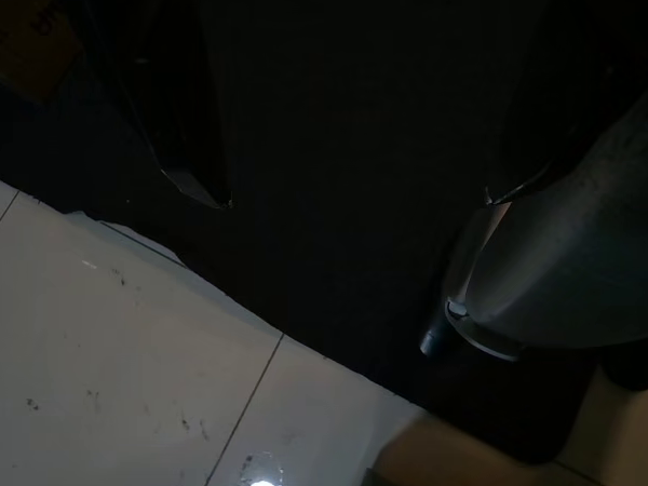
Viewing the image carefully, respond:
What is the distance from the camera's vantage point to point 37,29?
0.50 m

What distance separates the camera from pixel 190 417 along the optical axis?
1.668 ft

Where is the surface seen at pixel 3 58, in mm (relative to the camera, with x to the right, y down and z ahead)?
(-366, -210, 488)

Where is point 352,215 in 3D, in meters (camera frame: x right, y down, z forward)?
(0.034, -0.032, 0.505)

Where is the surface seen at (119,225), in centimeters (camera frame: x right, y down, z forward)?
(-25.4, -2.2, 53.0)

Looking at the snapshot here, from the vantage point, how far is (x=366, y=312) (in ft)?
1.62

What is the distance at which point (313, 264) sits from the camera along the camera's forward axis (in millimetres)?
501

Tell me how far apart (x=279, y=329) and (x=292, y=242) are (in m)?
0.10

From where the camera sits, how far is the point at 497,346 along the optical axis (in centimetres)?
34.3

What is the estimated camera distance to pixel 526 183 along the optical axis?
3.51 inches

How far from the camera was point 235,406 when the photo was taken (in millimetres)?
503

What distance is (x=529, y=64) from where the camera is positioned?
0.294ft

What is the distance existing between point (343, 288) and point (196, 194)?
41.2cm

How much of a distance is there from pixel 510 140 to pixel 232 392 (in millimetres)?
478

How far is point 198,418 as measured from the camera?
0.51 m
